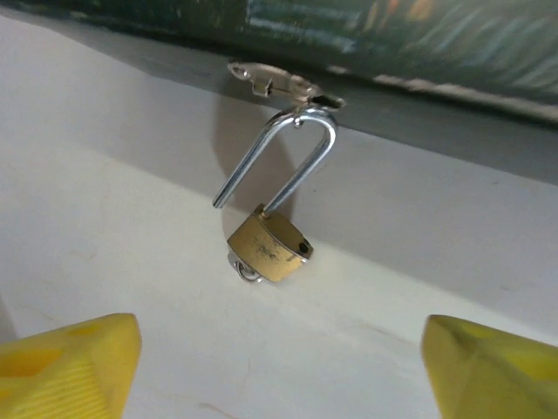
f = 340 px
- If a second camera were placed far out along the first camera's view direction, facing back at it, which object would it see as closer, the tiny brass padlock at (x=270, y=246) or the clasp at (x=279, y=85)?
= the tiny brass padlock
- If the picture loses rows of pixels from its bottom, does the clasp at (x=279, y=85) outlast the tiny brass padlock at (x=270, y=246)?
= yes
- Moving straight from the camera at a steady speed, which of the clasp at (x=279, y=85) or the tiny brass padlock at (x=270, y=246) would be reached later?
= the tiny brass padlock
